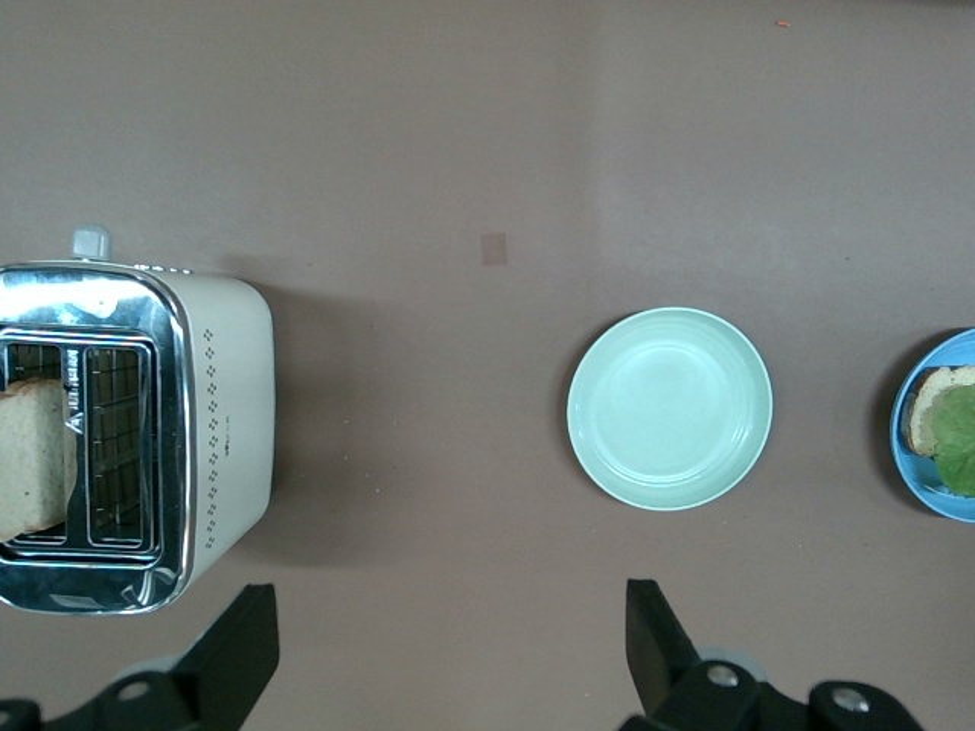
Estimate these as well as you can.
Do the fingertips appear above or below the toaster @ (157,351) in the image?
below

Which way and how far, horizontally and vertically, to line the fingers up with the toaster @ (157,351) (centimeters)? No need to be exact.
21 centimeters left / 6 centimeters up

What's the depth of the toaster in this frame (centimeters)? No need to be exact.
around 39 centimeters

